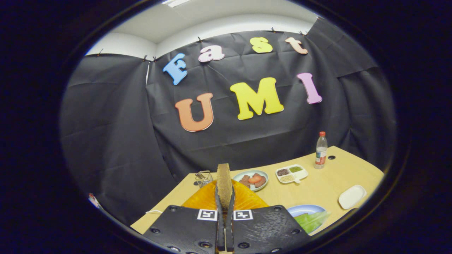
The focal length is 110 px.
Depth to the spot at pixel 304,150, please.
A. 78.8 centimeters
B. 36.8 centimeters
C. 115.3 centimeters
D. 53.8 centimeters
A. 78.8 centimeters
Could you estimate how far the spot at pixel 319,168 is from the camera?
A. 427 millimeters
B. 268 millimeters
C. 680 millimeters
A. 427 millimeters
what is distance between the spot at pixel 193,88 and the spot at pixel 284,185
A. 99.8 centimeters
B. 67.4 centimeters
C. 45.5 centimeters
A. 99.8 centimeters
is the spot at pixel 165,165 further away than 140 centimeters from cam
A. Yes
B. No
B. No
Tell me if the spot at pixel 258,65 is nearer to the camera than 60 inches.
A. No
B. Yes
B. Yes
